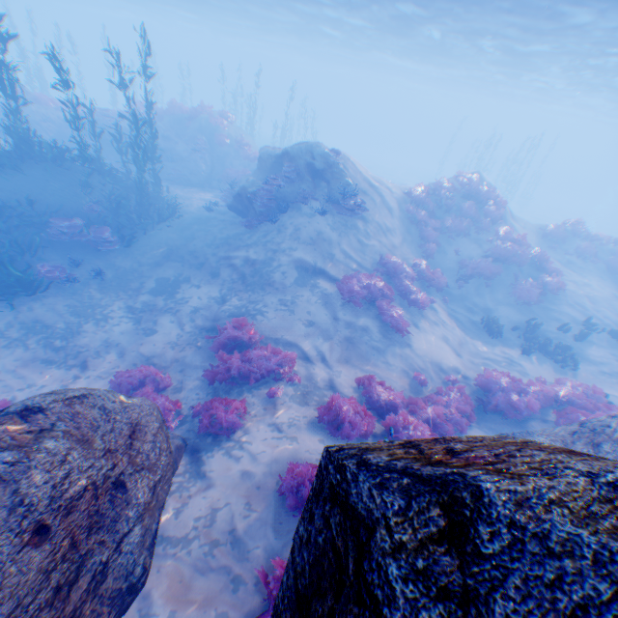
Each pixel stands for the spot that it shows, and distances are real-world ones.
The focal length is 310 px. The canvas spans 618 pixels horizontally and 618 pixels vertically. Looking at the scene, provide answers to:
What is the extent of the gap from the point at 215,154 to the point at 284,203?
1207 cm

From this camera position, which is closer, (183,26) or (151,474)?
(151,474)

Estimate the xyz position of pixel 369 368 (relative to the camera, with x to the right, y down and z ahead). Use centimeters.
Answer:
(196, 193, 1003)

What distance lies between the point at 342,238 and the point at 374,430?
8.71 m

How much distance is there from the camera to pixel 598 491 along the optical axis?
134 cm

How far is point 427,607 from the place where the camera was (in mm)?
1115

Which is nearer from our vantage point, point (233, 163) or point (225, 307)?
point (225, 307)

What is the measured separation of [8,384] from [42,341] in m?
1.65

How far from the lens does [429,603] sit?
1122mm

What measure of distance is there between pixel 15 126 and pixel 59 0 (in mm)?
74545

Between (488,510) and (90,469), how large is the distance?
13.7ft

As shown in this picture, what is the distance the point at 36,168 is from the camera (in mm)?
12859

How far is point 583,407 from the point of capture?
31.4 ft

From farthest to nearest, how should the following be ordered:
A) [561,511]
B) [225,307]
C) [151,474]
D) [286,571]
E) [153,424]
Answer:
[225,307] > [153,424] > [151,474] > [286,571] > [561,511]

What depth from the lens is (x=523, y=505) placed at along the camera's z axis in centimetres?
131

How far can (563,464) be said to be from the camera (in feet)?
5.02

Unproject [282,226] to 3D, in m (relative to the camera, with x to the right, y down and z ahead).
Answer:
(-1.17, -3.63, 13.59)

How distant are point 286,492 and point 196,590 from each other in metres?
1.68

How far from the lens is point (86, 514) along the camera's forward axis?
337 centimetres

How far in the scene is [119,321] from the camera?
1099cm

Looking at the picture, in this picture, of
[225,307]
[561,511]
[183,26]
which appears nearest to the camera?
[561,511]

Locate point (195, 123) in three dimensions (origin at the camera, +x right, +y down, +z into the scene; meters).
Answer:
(-8.52, -13.96, 23.20)

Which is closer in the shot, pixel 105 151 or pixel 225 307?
pixel 225 307
